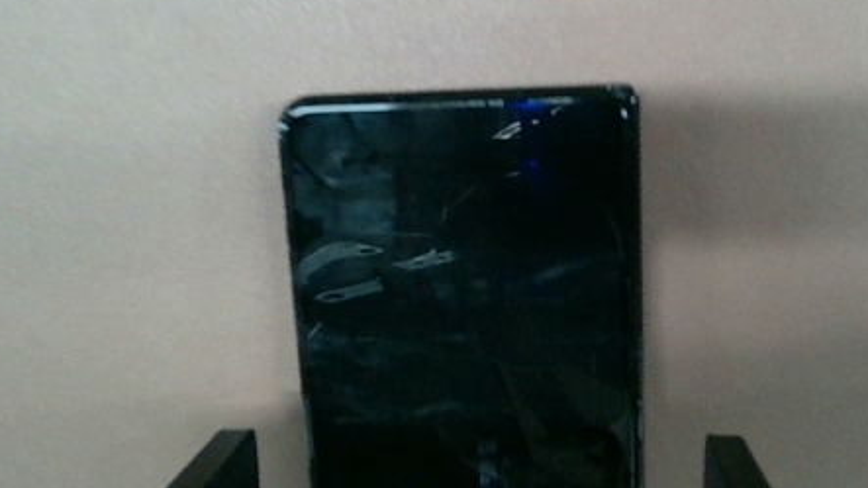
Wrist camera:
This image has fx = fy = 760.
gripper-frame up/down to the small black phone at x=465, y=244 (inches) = up 2
